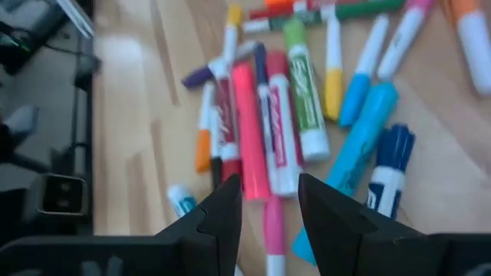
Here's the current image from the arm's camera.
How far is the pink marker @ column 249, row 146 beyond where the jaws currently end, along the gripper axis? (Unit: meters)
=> approximately 0.077 metres
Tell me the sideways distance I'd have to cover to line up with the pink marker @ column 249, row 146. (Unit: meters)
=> 0.008 metres to the left
